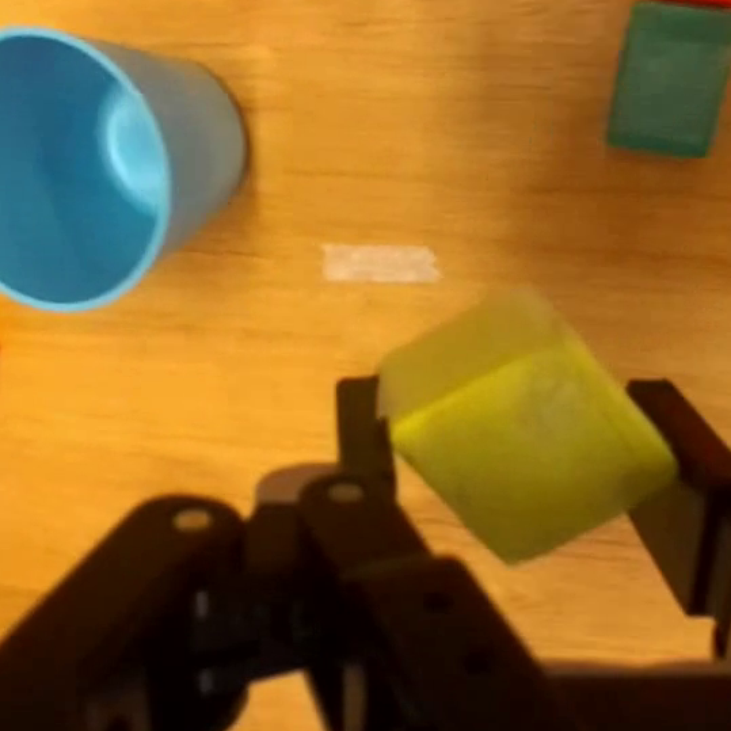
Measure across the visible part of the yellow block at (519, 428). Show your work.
Real size ≈ 3.0 cm
Edges: (439, 494), (599, 364)
Size in the image = sqrt((599 - 439)^2 + (494 - 364)^2) = 206 px
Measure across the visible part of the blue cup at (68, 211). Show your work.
Real size ≈ 7.8 cm
Edges: (45, 309), (109, 43)
Size in the image = sqrt((109 - 45)^2 + (309 - 43)^2) = 274 px
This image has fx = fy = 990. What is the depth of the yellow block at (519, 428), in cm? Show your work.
Distance = focal length * real size / size in the image = 990 * 3.0 / 206 = 14.4 cm
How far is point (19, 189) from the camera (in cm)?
30.8
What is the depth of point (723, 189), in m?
0.31
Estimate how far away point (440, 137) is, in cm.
32.9
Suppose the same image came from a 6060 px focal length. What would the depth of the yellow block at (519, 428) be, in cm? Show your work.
Distance = focal length * real size / size in the image = 6060 * 3.0 / 206 = 88.3 cm
